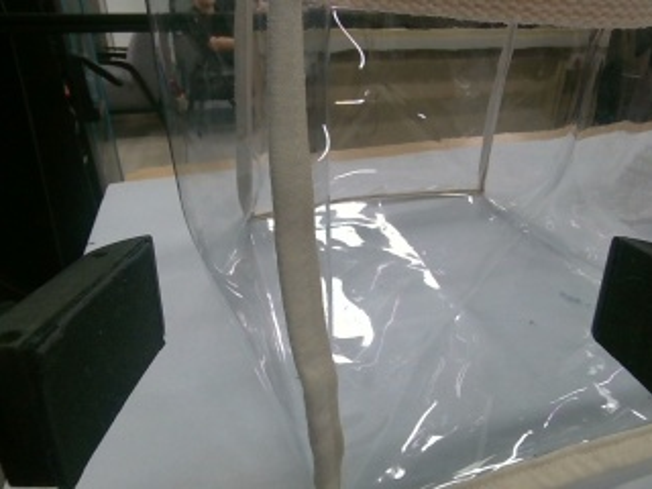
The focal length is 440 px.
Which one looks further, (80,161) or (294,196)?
(80,161)

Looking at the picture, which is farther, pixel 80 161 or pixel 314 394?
pixel 80 161

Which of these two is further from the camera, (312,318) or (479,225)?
(479,225)

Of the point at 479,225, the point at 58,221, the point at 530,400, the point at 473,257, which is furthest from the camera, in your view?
the point at 58,221

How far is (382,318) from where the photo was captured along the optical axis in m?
0.235

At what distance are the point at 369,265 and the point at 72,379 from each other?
0.751ft

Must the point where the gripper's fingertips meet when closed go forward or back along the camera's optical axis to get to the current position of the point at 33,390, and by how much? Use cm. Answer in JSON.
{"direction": "back", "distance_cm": 5.6}

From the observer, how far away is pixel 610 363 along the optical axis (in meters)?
0.205

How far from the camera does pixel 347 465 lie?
0.162m

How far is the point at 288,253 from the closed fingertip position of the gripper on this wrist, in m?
0.020

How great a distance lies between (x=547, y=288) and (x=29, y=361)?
0.872 feet

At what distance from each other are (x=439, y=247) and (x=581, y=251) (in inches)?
3.89

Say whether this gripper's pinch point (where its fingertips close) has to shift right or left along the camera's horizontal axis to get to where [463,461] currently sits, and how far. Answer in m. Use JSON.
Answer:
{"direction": "right", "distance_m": 0.040}

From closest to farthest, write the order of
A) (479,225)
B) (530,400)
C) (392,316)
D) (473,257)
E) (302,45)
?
(302,45)
(530,400)
(392,316)
(473,257)
(479,225)

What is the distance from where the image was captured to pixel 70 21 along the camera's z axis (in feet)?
2.662

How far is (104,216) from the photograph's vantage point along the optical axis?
34.5 cm

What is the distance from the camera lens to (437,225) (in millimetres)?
332

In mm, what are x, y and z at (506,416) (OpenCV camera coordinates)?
(74, 71, 180)

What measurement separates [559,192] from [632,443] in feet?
0.906

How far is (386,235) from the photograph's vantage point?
31.9 cm

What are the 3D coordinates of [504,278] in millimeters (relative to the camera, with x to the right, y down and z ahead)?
(110, 21, 270)

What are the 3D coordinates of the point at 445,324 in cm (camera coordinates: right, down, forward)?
(6.3, 4.2, 23.1)

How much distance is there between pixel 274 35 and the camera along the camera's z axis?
101 millimetres

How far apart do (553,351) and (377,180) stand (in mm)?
233

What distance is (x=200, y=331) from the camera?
0.738 feet

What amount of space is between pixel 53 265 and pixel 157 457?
55.83 inches

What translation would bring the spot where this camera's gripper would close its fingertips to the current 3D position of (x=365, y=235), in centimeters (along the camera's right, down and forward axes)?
(1.8, -0.9, 20.7)
